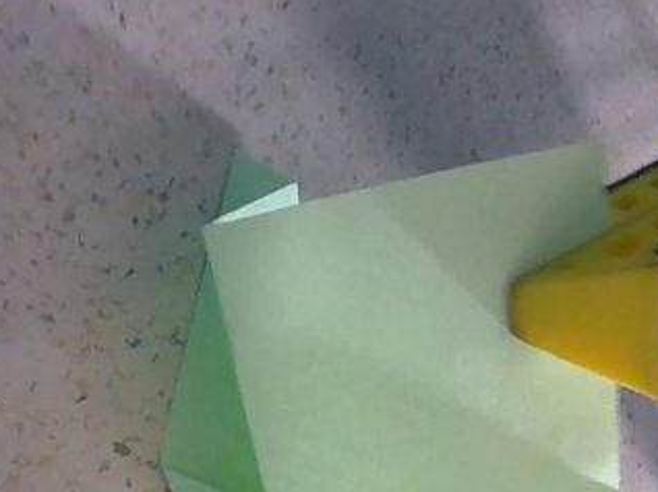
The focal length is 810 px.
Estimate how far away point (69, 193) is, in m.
0.20
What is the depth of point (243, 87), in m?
0.24
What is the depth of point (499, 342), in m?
0.20
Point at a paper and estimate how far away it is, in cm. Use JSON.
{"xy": [377, 433], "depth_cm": 18.7}
